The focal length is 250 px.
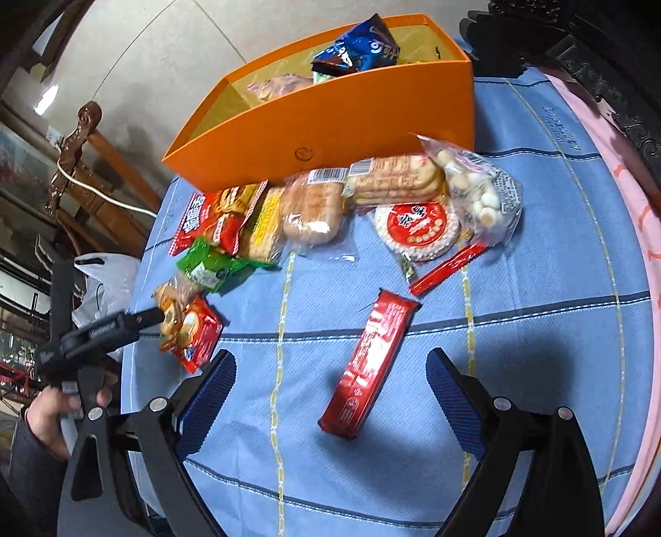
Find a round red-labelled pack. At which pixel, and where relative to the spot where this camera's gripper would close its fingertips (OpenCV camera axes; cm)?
(418,226), offset (6.5, -7.8, 5.6)

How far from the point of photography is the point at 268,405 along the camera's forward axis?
0.654 feet

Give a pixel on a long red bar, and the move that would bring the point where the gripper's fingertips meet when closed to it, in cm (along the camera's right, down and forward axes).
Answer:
(368,364), offset (2.5, 2.3, 4.4)

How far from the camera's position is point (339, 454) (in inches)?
6.41

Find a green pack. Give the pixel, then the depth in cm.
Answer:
(210,269), 22.2 cm

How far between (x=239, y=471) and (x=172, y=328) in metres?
0.17

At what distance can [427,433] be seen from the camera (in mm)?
146

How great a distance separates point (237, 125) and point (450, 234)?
20.0 cm

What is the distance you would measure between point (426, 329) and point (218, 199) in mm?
246

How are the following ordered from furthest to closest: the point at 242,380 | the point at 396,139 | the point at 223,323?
1. the point at 223,323
2. the point at 242,380
3. the point at 396,139

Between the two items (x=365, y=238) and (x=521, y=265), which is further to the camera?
(x=365, y=238)

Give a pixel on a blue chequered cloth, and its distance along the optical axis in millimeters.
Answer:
(536, 289), 146 millimeters

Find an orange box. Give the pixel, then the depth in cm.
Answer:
(330, 119), 17.4 cm

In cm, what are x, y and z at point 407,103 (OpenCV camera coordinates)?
(5.6, -13.1, 14.9)

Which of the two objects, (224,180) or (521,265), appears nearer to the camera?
(521,265)

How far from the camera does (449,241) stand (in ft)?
0.57

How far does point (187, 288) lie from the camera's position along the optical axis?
0.25 meters

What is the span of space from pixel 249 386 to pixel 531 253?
26.9 cm

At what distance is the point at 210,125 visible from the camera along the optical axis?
0.931 feet

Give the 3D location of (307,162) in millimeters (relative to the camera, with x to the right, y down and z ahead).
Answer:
(-24, -114, 228)

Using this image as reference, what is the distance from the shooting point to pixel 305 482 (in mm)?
162

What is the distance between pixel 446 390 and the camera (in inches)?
3.44
